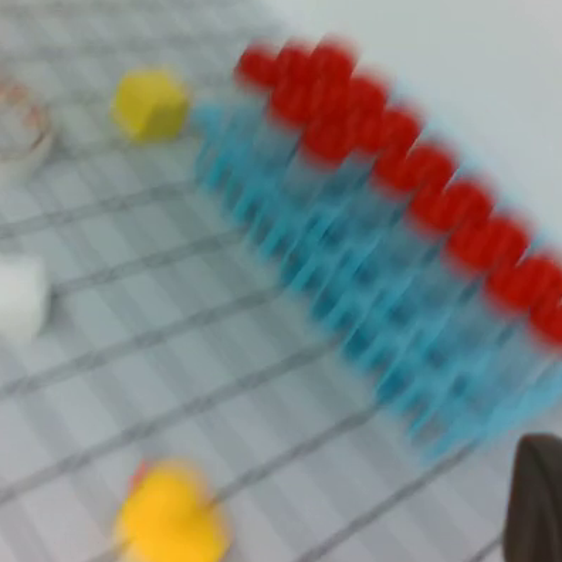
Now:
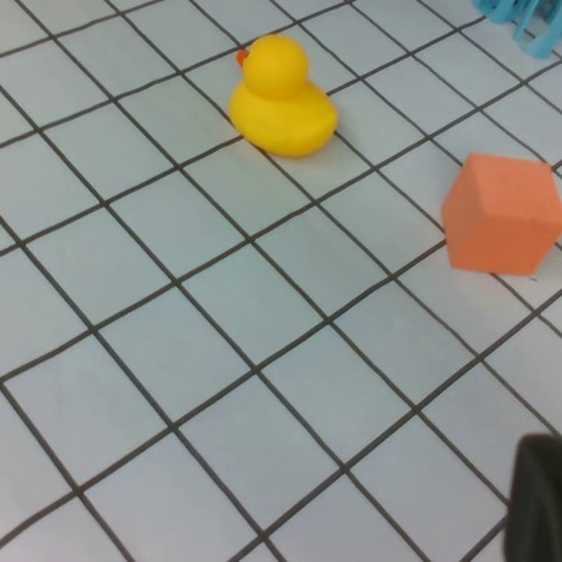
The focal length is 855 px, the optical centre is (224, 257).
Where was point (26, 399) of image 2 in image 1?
out of view
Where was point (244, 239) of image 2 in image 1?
out of view
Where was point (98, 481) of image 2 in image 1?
out of view
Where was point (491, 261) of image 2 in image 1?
out of view
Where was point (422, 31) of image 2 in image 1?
[304, 427]
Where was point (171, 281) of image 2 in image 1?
out of view
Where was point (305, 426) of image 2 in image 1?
out of view
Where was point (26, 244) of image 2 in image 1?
out of view
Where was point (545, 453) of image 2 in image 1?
on the gripper
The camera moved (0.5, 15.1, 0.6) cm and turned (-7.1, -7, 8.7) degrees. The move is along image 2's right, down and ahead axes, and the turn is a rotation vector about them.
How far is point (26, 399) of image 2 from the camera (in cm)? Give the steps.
Same point in image 1: out of view, so can't triangulate
Depth by eye: about 30.2 cm
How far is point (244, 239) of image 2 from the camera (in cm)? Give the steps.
Same point in image 1: out of view, so can't triangulate
Depth by eye: about 36.7 cm
